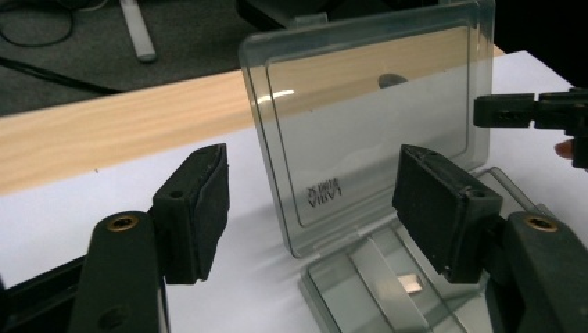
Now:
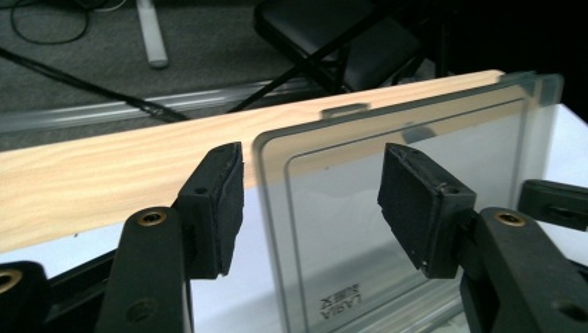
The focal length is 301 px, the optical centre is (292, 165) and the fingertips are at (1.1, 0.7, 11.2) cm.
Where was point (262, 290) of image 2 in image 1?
[262, 204]
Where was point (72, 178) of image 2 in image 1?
[86, 132]
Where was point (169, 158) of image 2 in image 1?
[171, 112]
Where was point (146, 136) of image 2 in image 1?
[146, 96]
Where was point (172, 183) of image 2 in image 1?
[177, 132]
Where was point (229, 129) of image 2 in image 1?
[222, 87]
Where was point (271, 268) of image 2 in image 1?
[270, 189]
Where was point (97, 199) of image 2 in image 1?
[110, 147]
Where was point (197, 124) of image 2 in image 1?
[193, 84]
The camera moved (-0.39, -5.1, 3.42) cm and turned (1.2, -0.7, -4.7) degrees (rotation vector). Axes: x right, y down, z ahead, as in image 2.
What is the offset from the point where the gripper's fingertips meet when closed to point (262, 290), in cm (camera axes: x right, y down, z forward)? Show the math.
Same point in image 1: (262, 204)
Lens distortion: small
With the camera's turn undone = (262, 204) rotated by (-1.2, 0.7, 4.7) degrees = (262, 208)
Parallax in y = 208 − 290 = -82 px
Pixels from centre = 208 − 165 = 43 px
Depth = (focal length × move down − pixels from centre × move ahead) / parallax = (301 × (-5.1) − 43 × 3.42) / (-82) = (-1535.1 − 147.06) / (-82) = -1682.16 / (-82) = 20.5 cm
Right of the camera = (x − centre x) × depth / focal length = (262 − 292) × 20.5 / 301 = -2.0 cm
Down from the camera = (y − centre y) × depth / focal length = (290 − 165) × 20.5 / 301 = 8.5 cm
Offset = (right, down, depth) − fingertips = (-2.0, 8.5, 20.5) − (1.1, 0.7, 11.2) = (-3.1, 7.8, 9.3) cm
Would closing now pinch that exact spot? no
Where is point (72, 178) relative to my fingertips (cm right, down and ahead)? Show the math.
Same point in image 1: (86, 132)
Lens distortion: small
With the camera's turn undone = (86, 132) rotated by (-1.2, 0.7, 4.7) degrees = (95, 122)
Parallax in y = 122 − 178 = -56 px
Pixels from centre = 122 − 165 = -43 px
Depth = (focal length × move down − pixels from centre × move ahead) / parallax = (301 × (-5.1) − (-43) × 3.42) / (-56) = (-1535.1 − (-147.06)) / (-56) = -1388.04 / (-56) = 24.8 cm
Right of the camera ≈ -18.3 cm
Down from the camera ≈ 1.0 cm
Offset = (right, down, depth) − fingertips = (-18.3, 1.0, 24.8) − (1.1, 0.7, 11.2) = (-19.4, 0.3, 13.6) cm
Would closing now pinch that exact spot? no
